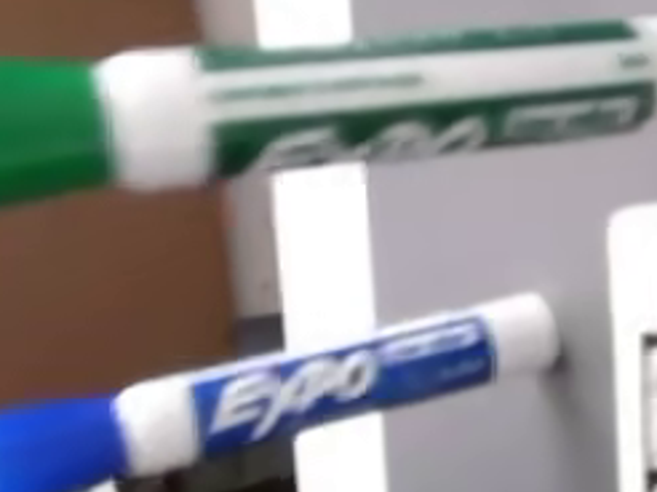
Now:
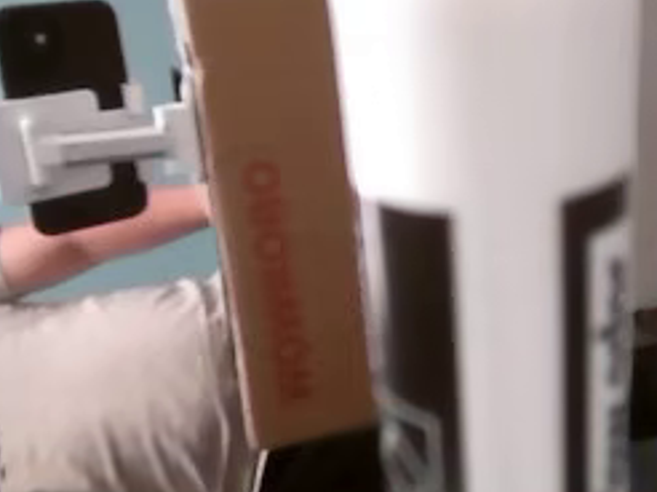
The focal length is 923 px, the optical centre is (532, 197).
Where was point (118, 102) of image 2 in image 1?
out of view
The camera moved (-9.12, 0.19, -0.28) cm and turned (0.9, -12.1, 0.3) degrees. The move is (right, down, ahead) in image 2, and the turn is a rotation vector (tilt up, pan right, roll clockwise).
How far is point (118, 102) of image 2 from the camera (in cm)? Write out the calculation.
Same point in image 1: out of view, so can't triangulate
Estimated depth ≈ 62.2 cm
